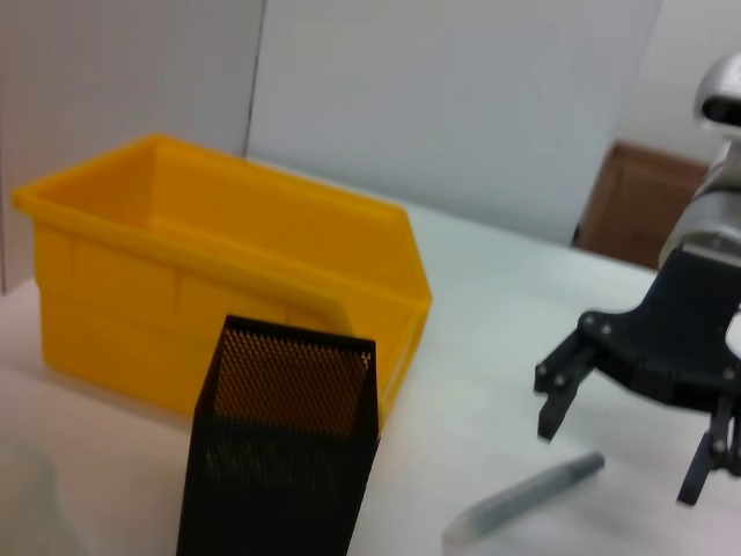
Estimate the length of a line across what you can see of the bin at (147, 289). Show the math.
Actual size ≈ 17.0 cm
Edges: (174, 411), (248, 162)
Size in the image = √((248 - 174)² + (411 - 162)²) = 260 px
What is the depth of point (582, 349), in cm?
34.7
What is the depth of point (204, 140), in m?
0.739
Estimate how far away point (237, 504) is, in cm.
28.5
